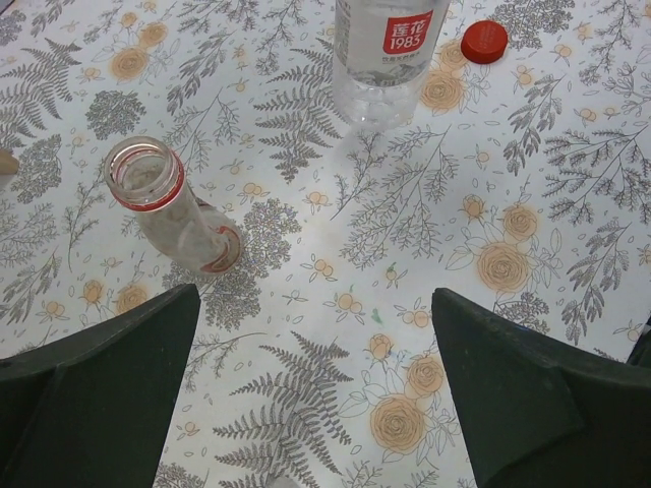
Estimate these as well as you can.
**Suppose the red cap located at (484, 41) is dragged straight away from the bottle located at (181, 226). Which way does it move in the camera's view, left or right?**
Right

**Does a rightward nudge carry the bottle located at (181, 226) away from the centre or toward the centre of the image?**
Toward the centre

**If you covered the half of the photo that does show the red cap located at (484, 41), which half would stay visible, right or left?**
Left

